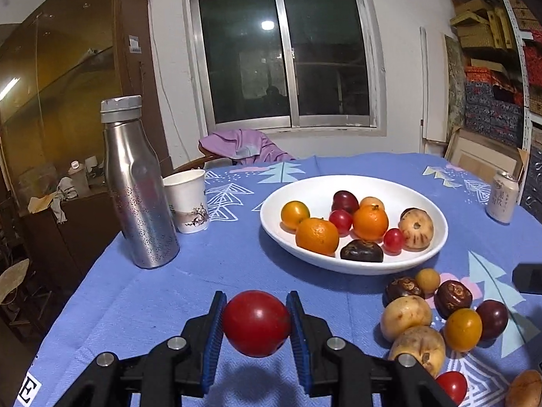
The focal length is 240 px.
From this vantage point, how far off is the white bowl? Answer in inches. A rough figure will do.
7 inches
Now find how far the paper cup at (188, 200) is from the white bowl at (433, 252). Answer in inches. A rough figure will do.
12 inches
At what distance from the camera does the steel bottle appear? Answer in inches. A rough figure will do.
10 inches
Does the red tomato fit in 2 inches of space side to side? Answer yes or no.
yes
